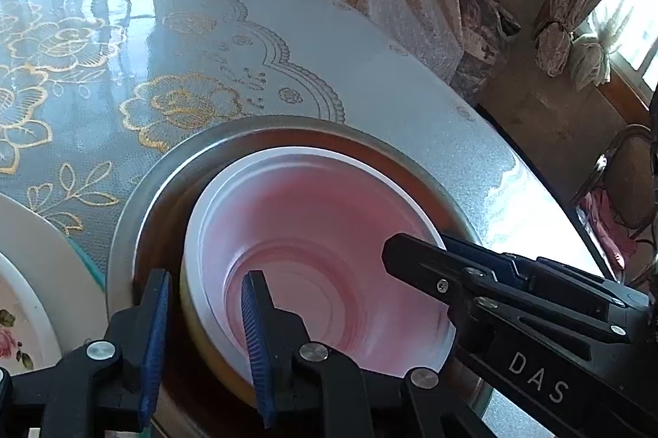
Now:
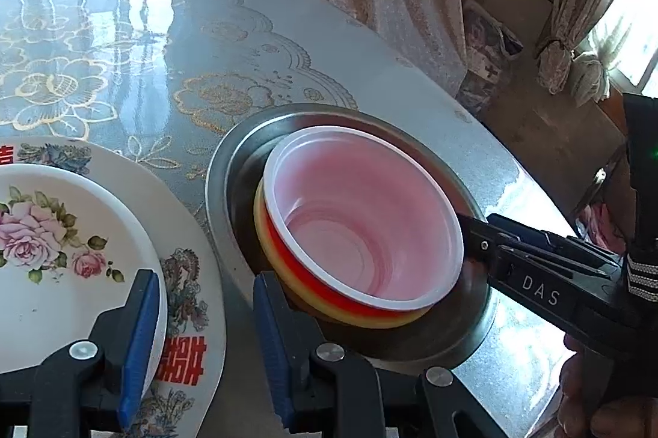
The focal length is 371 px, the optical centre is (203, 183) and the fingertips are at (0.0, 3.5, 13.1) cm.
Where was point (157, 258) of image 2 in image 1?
[58, 348]
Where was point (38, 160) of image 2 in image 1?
out of view
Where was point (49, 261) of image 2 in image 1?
out of view
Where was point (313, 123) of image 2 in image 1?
[267, 144]
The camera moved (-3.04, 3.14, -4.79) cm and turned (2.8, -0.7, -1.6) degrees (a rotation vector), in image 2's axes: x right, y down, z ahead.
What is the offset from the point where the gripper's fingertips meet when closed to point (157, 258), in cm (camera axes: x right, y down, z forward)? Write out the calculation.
Same point in image 1: (58, 348)
Lens distortion: too large to triangulate
Estimated depth ≈ 15.8 cm
Right of the camera = (x - centre x) · depth / focal length = (157 - 203) · 15.8 / 371 = -2.0 cm
Down from the camera = (y - centre y) · depth / focal length = (258 - 183) · 15.8 / 371 = 3.2 cm
From the fingertips = (right, down, depth) - fingertips = (-2.0, 3.2, 15.8) - (0.0, 3.5, 13.1) = (-2.0, -0.3, 2.7) cm
Is that point where the fingertips would close? no
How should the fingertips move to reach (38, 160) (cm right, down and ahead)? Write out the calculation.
Same point in image 1: out of view, so can't triangulate
Estimated depth ≈ 19.4 cm
Right of the camera ≈ -9.3 cm
Down from the camera ≈ -1.3 cm
From the fingertips = (right, down, depth) - fingertips = (-9.3, -1.3, 19.4) - (0.0, 3.5, 13.1) = (-9.3, -4.8, 6.3) cm
Is that point where the fingertips would close? no
